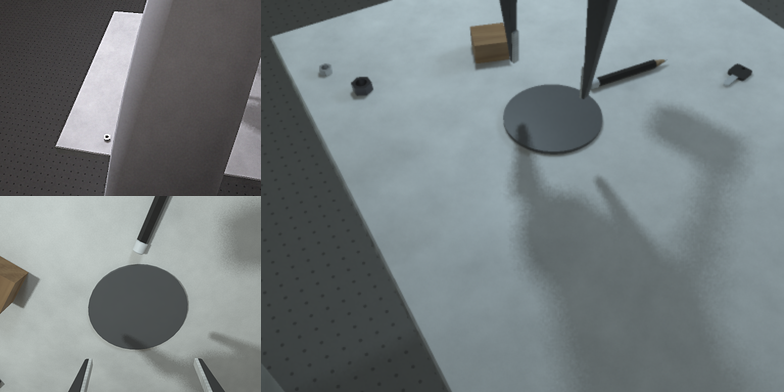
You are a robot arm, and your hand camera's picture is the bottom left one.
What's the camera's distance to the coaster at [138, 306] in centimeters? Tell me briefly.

18.5 centimetres or so.

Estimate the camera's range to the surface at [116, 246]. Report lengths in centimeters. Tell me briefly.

Looks like 16.0 centimetres.

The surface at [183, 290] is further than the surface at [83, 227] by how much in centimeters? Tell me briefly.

by 2.6 centimetres

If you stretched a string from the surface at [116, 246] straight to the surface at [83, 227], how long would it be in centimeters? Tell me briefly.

Roughly 3.1 centimetres.

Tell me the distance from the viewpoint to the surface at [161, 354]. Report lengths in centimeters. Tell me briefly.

The depth is 22.2 centimetres.

